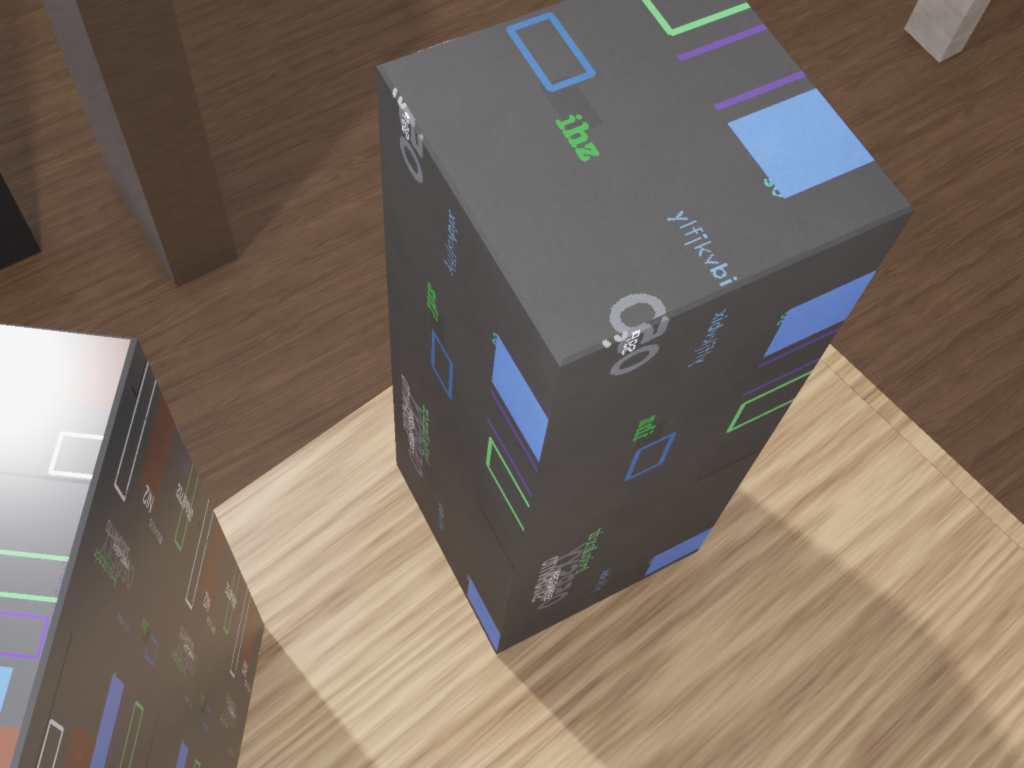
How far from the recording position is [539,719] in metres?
0.344

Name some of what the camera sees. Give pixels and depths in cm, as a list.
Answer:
- box [607, 284]: 19.4 cm

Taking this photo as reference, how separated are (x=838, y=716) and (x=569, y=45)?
230 mm

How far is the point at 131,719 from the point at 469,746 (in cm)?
14.3

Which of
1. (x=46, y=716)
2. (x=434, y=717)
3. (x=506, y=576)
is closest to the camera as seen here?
(x=46, y=716)

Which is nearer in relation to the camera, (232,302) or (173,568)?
(173,568)

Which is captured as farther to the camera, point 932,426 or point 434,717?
point 932,426

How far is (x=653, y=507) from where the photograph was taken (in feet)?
0.968

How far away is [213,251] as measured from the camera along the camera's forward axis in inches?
73.17

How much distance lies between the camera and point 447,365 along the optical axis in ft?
0.845

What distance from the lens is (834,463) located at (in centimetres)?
39.0

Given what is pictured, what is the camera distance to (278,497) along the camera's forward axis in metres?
0.371

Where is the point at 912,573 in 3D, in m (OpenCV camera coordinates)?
(0.130, 0.061, 0.374)

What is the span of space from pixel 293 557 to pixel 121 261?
1.657 meters

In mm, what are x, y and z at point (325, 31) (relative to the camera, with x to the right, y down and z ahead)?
(-349, -659, 2156)

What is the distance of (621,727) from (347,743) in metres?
0.081

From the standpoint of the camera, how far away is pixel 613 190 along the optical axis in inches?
8.01

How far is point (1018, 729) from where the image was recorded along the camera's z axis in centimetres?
35.3
